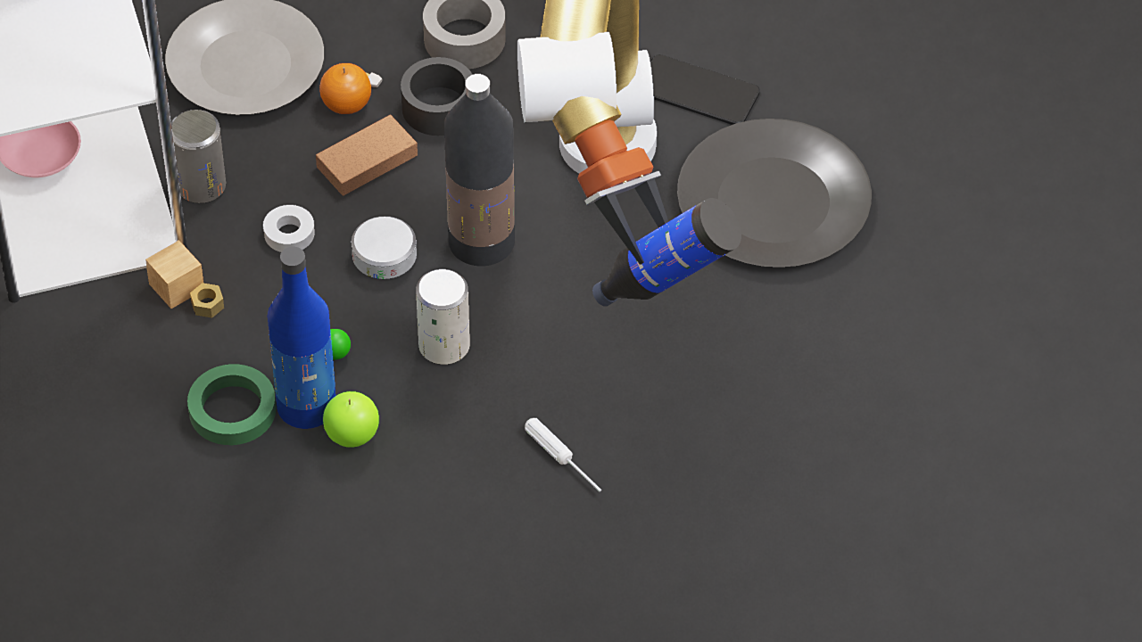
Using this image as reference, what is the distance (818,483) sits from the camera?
14.154 ft

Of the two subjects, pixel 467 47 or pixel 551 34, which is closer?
pixel 551 34

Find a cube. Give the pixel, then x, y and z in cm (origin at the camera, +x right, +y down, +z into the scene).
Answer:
(174, 274), at (-51.4, -6.1, 445.1)

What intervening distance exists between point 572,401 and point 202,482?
18.97 inches

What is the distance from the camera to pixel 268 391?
437.0 cm

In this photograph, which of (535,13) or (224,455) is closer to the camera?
(224,455)

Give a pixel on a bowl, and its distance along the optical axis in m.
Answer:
(40,150), 4.637 m

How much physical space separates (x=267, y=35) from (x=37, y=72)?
536mm

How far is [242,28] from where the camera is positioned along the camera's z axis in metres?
4.782

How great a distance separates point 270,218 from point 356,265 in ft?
0.449

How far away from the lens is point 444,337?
172.34 inches

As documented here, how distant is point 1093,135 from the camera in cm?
467.3

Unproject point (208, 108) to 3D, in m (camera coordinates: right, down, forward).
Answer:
(-0.493, -0.289, 4.668)

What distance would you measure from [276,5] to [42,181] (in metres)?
0.430

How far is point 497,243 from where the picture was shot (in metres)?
4.501

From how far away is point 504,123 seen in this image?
435.2 cm

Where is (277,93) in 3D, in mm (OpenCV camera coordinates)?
(-402, -312, 4703)

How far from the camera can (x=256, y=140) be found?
4662 mm

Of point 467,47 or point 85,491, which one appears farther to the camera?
point 467,47
